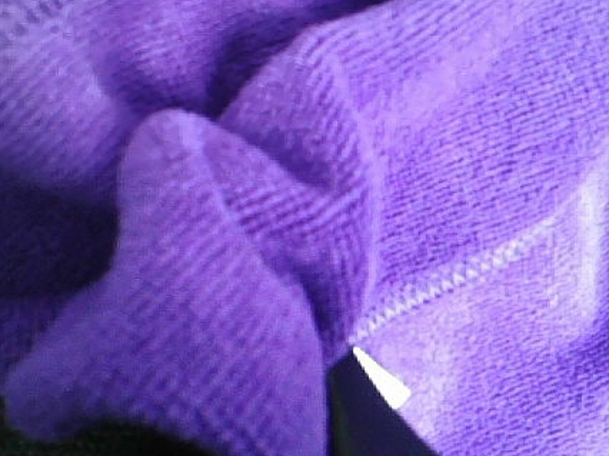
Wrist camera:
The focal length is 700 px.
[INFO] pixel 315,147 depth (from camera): 96 mm
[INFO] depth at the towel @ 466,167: 118 mm
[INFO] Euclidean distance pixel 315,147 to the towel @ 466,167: 33 mm
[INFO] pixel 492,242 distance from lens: 120 mm
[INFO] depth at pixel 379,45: 104 mm
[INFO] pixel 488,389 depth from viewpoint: 149 mm
